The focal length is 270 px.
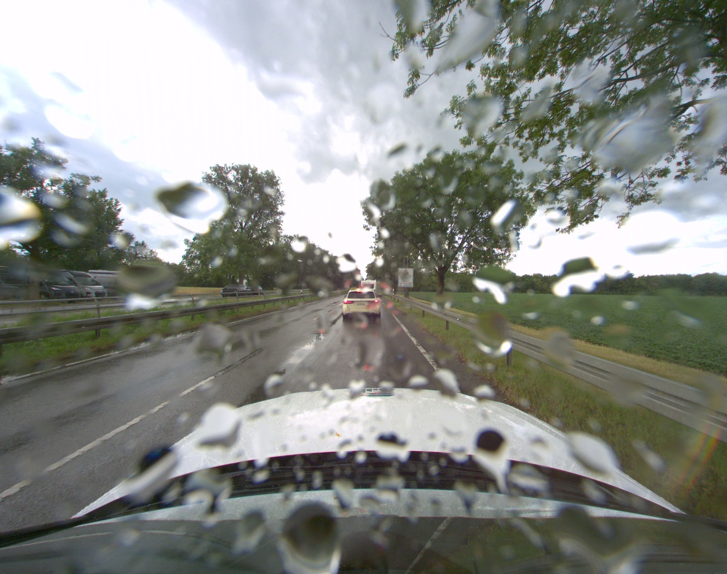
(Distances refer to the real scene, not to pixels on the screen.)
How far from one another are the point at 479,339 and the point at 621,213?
215 inches

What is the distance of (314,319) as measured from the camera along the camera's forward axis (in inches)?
509

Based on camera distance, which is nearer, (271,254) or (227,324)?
(227,324)

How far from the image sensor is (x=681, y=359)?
397 inches

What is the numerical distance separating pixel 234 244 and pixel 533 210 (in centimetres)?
4910

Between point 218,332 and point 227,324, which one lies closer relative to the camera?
point 218,332

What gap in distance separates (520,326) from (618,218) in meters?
11.7

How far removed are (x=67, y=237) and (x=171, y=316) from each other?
16.0 metres

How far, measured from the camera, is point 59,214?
57.2 ft

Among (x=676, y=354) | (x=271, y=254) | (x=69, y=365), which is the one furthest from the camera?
(x=271, y=254)

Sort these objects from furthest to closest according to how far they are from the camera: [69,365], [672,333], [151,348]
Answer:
[672,333] > [151,348] > [69,365]

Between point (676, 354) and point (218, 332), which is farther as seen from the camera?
point (676, 354)

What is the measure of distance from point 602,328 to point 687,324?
9.99 metres

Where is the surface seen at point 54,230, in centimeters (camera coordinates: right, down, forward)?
(-1908, -329, 1651)

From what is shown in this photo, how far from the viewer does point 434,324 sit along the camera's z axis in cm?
994

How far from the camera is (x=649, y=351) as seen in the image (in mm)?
11212

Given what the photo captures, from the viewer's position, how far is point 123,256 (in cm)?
3578

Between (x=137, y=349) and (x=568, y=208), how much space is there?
1275 cm

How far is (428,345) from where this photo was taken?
7056 mm

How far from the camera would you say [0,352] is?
229 inches

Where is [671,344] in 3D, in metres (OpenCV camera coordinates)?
(13.09, 2.51, 11.75)

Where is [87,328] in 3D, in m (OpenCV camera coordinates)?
(-7.26, 1.12, 7.04)

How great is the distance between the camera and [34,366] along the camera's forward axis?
5.42 meters
